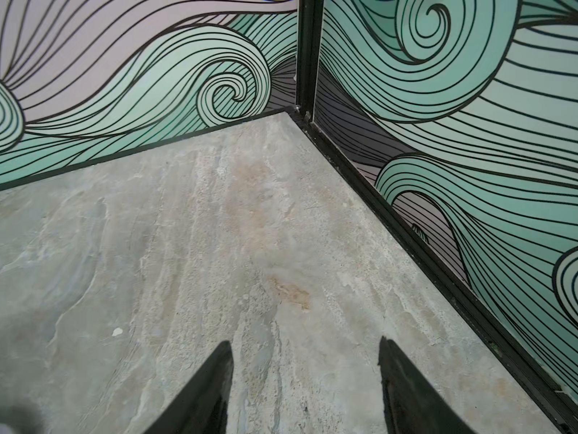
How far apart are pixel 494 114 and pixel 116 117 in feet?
1.656

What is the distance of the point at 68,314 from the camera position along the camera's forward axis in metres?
0.259

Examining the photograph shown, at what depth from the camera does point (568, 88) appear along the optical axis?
7.11 inches

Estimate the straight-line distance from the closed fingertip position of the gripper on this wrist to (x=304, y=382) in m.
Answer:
0.157

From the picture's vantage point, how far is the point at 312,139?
1.420 ft

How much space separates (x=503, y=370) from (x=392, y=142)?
0.935 ft

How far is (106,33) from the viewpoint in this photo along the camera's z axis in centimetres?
33.1

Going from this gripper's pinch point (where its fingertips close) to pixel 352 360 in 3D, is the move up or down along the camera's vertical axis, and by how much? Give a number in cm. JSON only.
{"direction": "down", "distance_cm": 7.9}

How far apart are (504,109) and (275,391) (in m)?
0.328

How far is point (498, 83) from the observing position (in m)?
0.220

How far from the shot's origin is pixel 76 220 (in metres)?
0.324

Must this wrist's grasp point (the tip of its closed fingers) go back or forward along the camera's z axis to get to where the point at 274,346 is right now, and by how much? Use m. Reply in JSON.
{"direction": "forward", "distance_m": 0.145}

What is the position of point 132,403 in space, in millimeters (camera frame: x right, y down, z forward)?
(-131, 147, 216)

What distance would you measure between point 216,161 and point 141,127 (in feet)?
0.487

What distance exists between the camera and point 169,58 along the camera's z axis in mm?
379

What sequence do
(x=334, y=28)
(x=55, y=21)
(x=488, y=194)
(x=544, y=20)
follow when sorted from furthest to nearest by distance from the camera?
(x=334, y=28)
(x=55, y=21)
(x=488, y=194)
(x=544, y=20)

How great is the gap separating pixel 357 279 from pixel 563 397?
249mm

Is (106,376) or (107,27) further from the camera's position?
(107,27)

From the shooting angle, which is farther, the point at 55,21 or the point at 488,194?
the point at 55,21

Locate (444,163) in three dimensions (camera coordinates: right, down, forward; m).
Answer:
(0.197, -0.064, 0.297)

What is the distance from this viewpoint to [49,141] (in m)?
0.379

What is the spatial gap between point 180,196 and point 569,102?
0.418 m

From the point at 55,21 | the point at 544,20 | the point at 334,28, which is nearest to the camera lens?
the point at 544,20

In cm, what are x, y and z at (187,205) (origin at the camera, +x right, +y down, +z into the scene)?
(-13.6, -1.5, 34.1)

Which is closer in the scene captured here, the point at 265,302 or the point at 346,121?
the point at 265,302

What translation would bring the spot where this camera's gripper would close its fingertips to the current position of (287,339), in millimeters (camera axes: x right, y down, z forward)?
(-6, 64, 149)

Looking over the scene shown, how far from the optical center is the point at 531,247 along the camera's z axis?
241mm
